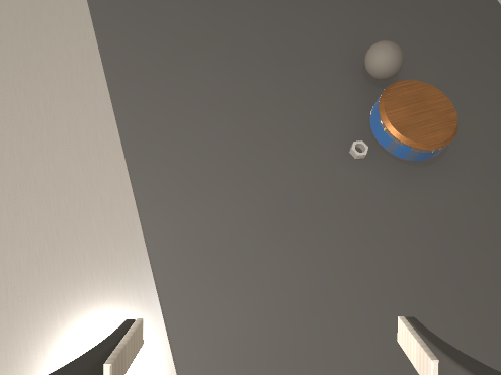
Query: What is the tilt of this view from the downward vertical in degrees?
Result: Around 22°
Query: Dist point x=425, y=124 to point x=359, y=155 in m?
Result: Around 0.071 m
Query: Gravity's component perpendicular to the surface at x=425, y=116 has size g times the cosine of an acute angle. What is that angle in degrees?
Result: Around 0°
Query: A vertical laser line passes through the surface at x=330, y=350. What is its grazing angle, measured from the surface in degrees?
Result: Around 90°
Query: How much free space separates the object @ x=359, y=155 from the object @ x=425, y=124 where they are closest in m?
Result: Around 0.015 m
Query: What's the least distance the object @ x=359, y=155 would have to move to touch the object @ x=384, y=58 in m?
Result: Around 0.082 m
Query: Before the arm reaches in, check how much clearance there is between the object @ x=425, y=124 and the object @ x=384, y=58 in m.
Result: Around 0.014 m
